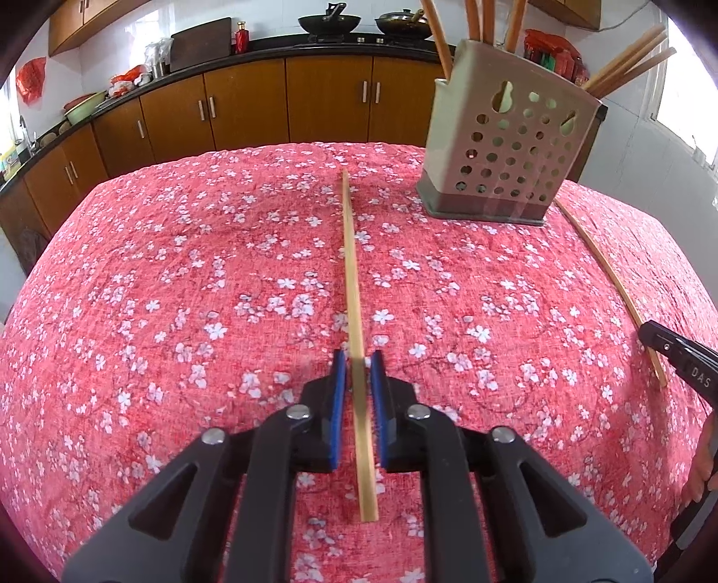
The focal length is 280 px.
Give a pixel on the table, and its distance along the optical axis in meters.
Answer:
[179,269], 0.155 meters

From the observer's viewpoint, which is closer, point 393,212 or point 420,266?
point 420,266

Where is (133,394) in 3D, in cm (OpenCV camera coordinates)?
(-11.7, 5.3, 10.0)

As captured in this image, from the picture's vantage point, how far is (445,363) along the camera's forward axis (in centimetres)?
12.6

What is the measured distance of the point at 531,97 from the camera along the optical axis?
118 millimetres

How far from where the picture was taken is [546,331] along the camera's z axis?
0.138 m

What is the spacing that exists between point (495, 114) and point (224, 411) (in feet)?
0.734

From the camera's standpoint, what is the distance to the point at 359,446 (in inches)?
3.80

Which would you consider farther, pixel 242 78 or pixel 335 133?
pixel 335 133

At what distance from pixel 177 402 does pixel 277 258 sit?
0.101 metres

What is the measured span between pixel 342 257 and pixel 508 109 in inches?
5.82

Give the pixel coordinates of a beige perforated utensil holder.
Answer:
(511, 148)

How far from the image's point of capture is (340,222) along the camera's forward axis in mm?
190

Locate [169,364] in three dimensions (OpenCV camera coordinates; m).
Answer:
(-0.097, 0.037, 0.114)

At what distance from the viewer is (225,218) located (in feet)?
0.621

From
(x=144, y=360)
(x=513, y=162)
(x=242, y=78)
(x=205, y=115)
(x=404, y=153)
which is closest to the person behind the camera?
(x=144, y=360)

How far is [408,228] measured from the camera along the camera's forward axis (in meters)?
0.189

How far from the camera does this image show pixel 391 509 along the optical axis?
0.272 feet

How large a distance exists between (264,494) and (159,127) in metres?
1.479
